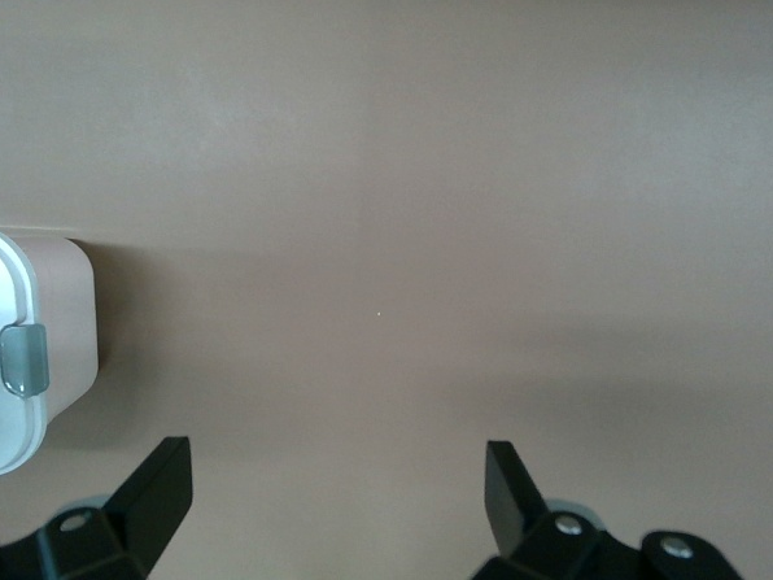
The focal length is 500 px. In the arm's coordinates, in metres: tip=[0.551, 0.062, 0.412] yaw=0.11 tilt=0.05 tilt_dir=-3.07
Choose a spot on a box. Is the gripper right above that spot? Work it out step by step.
Box: at (30, 348)
Where the gripper would land: (383, 281)
Offset right in the picture ≈ -0.307 m
Offset up in the picture ≈ -0.038 m
Picture right, in the arm's axes = (cos(yaw), sin(yaw)) = (cos(0.11), sin(0.11)) = (0.994, 0.110)
Picture up, in the arm's axes = (-sin(yaw), cos(yaw)) = (-0.110, 0.994)
Move = offset right × picture right + offset up × picture up = -0.307 × (0.994, 0.110) + (-0.038) × (-0.110, 0.994) = (-0.301, -0.072) m
Goal = tip + move = (0.551, 0.062) + (-0.301, -0.072) = (0.250, -0.010) m
Distance to move = √((-0.301)² + (-0.072)²) = 0.309 m
Lined up (within 0.02 m)? 0.309 ≥ 0.02, so no
